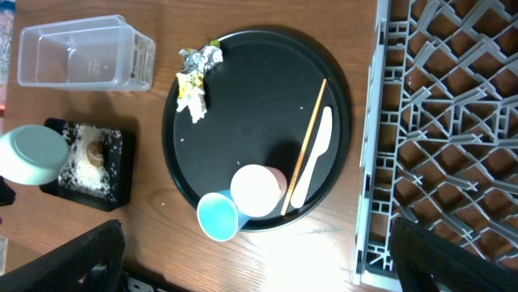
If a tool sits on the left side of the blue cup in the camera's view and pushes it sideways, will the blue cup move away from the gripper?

No

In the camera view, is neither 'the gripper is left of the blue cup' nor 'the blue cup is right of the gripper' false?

No

